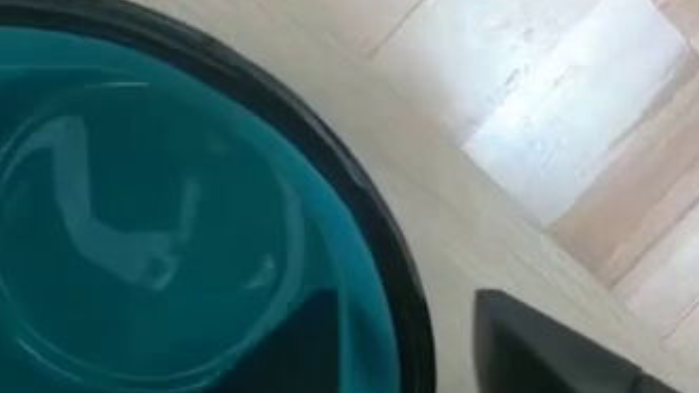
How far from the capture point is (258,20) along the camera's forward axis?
180mm

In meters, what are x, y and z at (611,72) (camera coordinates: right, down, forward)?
(0.090, -0.042, 0.236)

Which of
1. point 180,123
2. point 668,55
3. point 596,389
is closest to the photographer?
point 596,389

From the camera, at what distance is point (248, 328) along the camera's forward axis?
0.19 metres

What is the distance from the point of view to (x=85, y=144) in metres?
0.18

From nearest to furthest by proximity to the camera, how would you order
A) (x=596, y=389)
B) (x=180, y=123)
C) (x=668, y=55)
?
(x=596, y=389) → (x=180, y=123) → (x=668, y=55)

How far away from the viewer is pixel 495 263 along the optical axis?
0.20 m

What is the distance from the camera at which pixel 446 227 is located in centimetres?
19.6

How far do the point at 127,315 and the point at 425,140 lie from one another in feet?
0.32

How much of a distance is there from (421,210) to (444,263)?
0.02m

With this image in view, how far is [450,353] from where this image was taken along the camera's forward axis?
204 mm

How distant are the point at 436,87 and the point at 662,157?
0.09 m

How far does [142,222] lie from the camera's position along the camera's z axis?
7.36 inches

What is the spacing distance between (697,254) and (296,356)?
0.714 ft

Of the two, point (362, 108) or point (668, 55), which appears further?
point (668, 55)

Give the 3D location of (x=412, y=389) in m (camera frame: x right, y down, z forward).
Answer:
(0.009, 0.028, 0.100)

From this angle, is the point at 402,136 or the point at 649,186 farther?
the point at 649,186

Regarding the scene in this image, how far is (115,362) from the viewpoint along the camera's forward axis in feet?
0.63

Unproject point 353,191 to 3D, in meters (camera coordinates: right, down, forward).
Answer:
(0.001, -0.001, 0.099)

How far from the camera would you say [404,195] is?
0.19m

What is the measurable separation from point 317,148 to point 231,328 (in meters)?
0.11

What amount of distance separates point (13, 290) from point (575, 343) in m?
0.15

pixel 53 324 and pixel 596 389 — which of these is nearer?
pixel 596 389
